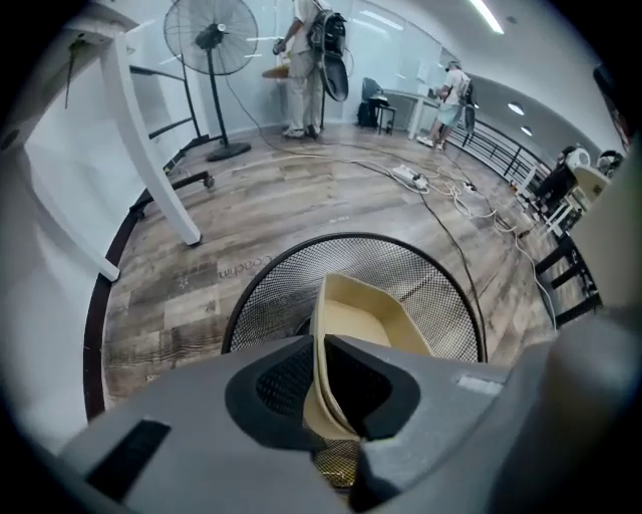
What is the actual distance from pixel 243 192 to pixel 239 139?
1501 millimetres

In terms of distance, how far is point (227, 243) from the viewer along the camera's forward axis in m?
0.500

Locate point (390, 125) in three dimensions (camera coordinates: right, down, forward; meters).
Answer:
(1.157, -2.219, 1.906)

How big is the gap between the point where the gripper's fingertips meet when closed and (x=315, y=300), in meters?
0.299

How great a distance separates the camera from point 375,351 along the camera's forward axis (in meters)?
0.074

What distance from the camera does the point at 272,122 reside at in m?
1.892

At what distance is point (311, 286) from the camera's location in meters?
0.424

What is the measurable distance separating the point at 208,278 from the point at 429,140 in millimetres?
3418

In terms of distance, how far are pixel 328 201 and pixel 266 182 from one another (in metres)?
0.377

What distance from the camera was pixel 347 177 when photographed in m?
0.799

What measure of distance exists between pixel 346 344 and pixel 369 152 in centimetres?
151.7

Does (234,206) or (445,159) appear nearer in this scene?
(234,206)

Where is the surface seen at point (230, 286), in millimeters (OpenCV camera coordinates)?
(-270, 80, 412)

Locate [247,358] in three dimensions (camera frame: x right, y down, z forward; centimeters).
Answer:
(-3.9, 5.3, 6.8)

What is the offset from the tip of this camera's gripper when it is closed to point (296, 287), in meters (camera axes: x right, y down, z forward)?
(-0.076, 0.025, 0.310)

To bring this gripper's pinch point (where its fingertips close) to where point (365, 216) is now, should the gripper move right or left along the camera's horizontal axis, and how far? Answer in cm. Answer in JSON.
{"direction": "right", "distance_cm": 17.8}

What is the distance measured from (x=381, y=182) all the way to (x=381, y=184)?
2.8 centimetres

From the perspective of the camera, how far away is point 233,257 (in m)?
0.468

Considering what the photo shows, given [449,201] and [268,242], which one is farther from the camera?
[449,201]

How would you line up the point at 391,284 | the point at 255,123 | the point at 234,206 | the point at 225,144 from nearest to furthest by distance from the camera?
the point at 391,284 < the point at 234,206 < the point at 225,144 < the point at 255,123

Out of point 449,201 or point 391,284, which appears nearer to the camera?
point 391,284

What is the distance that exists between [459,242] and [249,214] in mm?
953

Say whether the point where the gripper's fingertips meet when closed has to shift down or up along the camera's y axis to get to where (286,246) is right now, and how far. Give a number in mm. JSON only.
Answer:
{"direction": "up", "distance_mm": 98}

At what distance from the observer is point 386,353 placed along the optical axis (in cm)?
7.0

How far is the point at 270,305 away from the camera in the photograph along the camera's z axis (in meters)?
0.387

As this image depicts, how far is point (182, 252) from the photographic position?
1.551 feet

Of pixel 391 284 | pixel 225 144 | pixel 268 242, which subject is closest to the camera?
pixel 391 284
